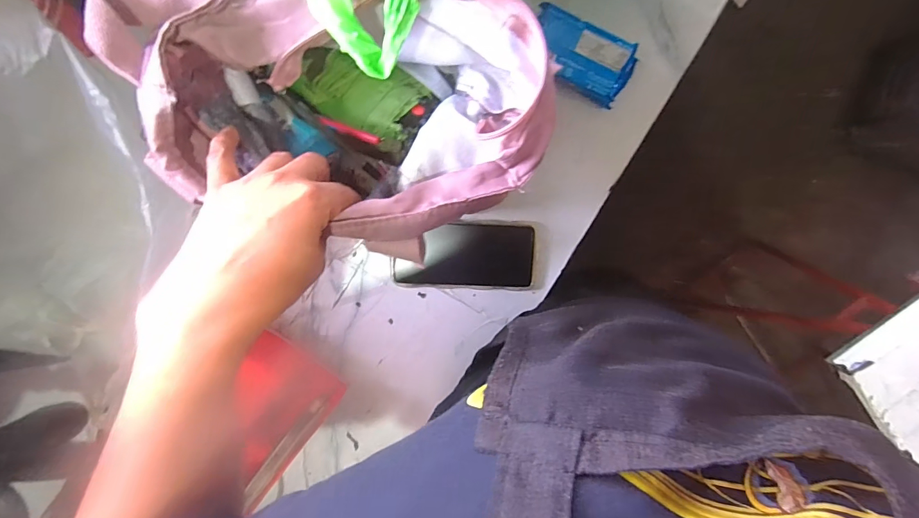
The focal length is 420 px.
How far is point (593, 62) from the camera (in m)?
0.45
